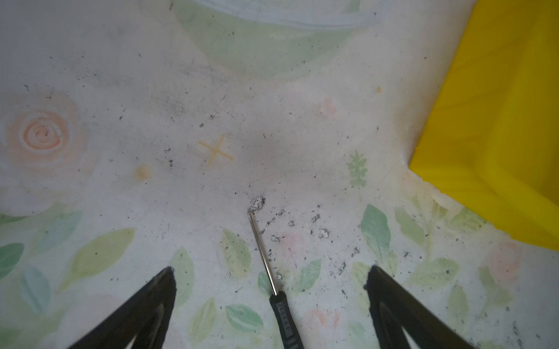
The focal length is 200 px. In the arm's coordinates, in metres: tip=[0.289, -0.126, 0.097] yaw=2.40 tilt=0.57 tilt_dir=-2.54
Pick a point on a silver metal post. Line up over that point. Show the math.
Silver metal post: pixel (251, 216)
Going straight down, the gripper lands at: (258, 238)
Offset right in the image ≈ -0.006 m
Offset up in the image ≈ 0.019 m
Image right, in the arm's axes = (cos(yaw), sin(yaw)) = (cos(2.40), sin(2.40)) = (-0.737, 0.675)
Image up, in the arm's axes = (-sin(yaw), cos(yaw)) = (-0.675, -0.737)
Move = offset right × image right + offset up × image up = -0.006 × (-0.737, 0.675) + 0.019 × (-0.675, -0.737) = (-0.008, -0.018) m
Target = tip + move = (0.289, -0.126) + (-0.008, -0.018) = (0.281, -0.144) m
Length of the move = √((-0.008)² + (-0.018)²) = 0.01970 m
Lined up before moving (within 0.02 m)? 0.01970 < 0.02, so yes
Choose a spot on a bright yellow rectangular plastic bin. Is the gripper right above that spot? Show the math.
Bright yellow rectangular plastic bin: pixel (486, 154)
Going straight down, the gripper lands at: (258, 238)
Offset right in the image ≈ 0.155 m
Offset up in the image ≈ 0.063 m
Image right, in the arm's axes = (cos(yaw), sin(yaw)) = (cos(2.40), sin(2.40)) = (-0.737, 0.675)
Image up, in the arm's axes = (-sin(yaw), cos(yaw)) = (-0.675, -0.737)
Move = offset right × image right + offset up × image up = 0.155 × (-0.737, 0.675) + 0.063 × (-0.675, -0.737) = (-0.157, 0.058) m
Target = tip + move = (0.289, -0.126) + (-0.157, 0.058) = (0.132, -0.068) m
Length of the move = √((-0.157)² + 0.058²) = 0.167 m
Lined up (within 0.02 m)? 0.167 ≥ 0.02, so no
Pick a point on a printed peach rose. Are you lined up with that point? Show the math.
Printed peach rose: pixel (47, 155)
Going straight down, the gripper lands at: (258, 238)
Offset right in the image ≈ -0.174 m
Offset up in the image ≈ 0.067 m
Image right, in the arm's axes = (cos(yaw), sin(yaw)) = (cos(2.40), sin(2.40)) = (-0.737, 0.675)
Image up, in the arm's axes = (-sin(yaw), cos(yaw)) = (-0.675, -0.737)
Move = offset right × image right + offset up × image up = -0.174 × (-0.737, 0.675) + 0.067 × (-0.675, -0.737) = (0.083, -0.167) m
Target = tip + move = (0.289, -0.126) + (0.083, -0.167) = (0.372, -0.293) m
Length of the move = √(0.083² + (-0.167)²) = 0.186 m
Lined up (within 0.02 m)? 0.186 ≥ 0.02, so no
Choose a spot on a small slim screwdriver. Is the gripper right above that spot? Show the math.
Small slim screwdriver: pixel (278, 299)
Going straight down, the gripper lands at: (258, 238)
Offset right in the image ≈ 0.018 m
Offset up in the image ≈ -0.051 m
Image right, in the arm's axes = (cos(yaw), sin(yaw)) = (cos(2.40), sin(2.40)) = (-0.737, 0.675)
Image up, in the arm's axes = (-sin(yaw), cos(yaw)) = (-0.675, -0.737)
Move = offset right × image right + offset up × image up = 0.018 × (-0.737, 0.675) + (-0.051) × (-0.675, -0.737) = (0.021, 0.050) m
Target = tip + move = (0.289, -0.126) + (0.021, 0.050) = (0.310, -0.076) m
Length of the move = √(0.021² + 0.050²) = 0.054 m
Lined up (within 0.02 m)? 0.054 ≥ 0.02, so no
